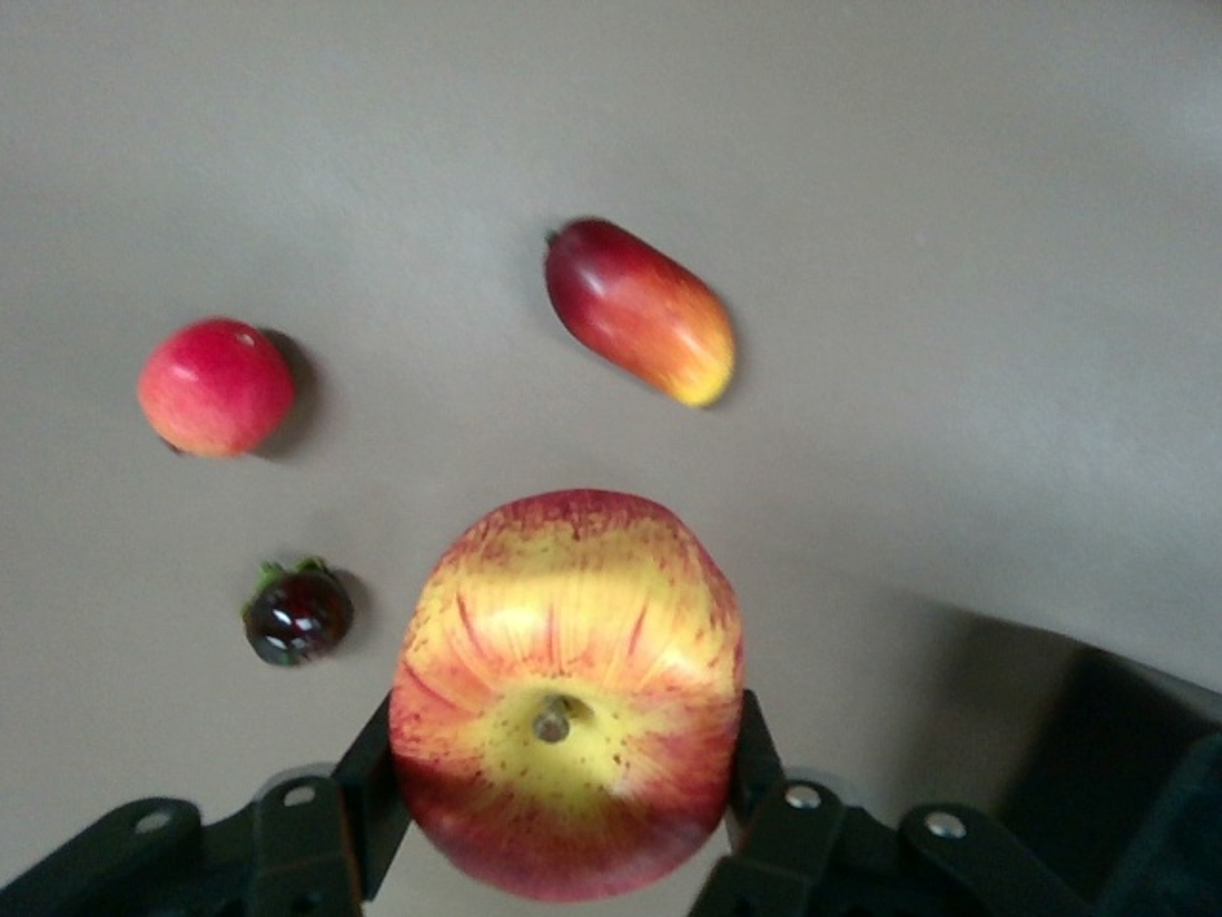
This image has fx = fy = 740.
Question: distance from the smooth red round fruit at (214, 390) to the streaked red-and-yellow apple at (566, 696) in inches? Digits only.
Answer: 13.8

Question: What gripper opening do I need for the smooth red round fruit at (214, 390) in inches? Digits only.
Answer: 3.1

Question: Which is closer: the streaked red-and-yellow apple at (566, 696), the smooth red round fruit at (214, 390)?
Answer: streaked red-and-yellow apple

